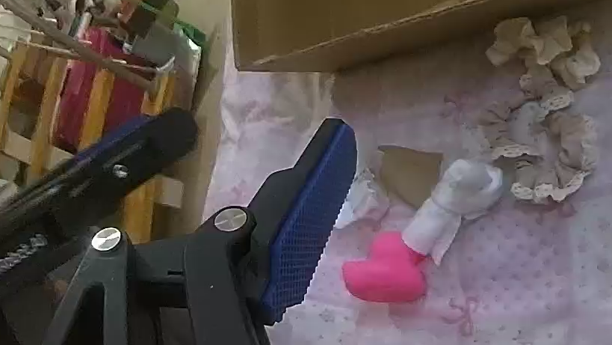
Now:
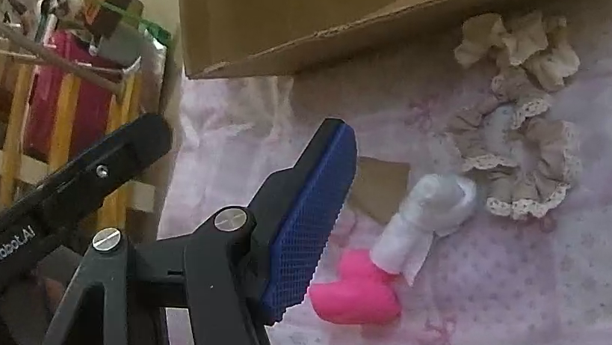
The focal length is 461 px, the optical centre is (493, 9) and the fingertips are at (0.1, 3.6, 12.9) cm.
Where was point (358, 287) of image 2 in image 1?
[389, 266]
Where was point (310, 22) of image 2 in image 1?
[354, 22]
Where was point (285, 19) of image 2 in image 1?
[329, 19]
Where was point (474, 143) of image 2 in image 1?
[503, 134]
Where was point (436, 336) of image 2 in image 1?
[459, 314]
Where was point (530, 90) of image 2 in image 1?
[555, 87]
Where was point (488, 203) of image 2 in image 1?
[513, 188]
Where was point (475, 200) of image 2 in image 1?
[501, 186]
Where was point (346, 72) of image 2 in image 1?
[386, 69]
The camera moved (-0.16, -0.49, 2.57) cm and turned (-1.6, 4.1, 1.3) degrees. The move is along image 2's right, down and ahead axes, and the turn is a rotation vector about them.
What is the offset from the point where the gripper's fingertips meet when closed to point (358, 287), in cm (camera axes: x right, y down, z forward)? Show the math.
In image 1: (389, 266)
Lens distortion: too large to triangulate
Depth by eye ≈ 19.9 cm
Right of the camera ≈ -6.9 cm
Down from the camera ≈ 14.3 cm
From the fingertips = (right, down, depth) - fingertips = (-6.9, 14.3, 19.9) - (0.1, 3.6, 12.9) = (-7.0, 10.7, 7.0) cm
Between the fingers? no
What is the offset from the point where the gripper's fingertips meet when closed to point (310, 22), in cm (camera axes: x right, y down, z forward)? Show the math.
In image 1: (354, 22)
Lens distortion: small
With the camera's turn undone = (354, 22) rotated by (1.6, -4.1, -1.3) degrees = (317, 13)
Shift in y = 13 - 22 = -9 px, too small to triangulate
Depth by eye ≈ 32.9 cm
Right of the camera ≈ -13.8 cm
Down from the camera ≈ 1.0 cm
From the fingertips = (right, down, depth) - fingertips = (-13.8, 1.0, 32.9) - (0.1, 3.6, 12.9) = (-13.9, -2.6, 20.0) cm
Between the fingers? no
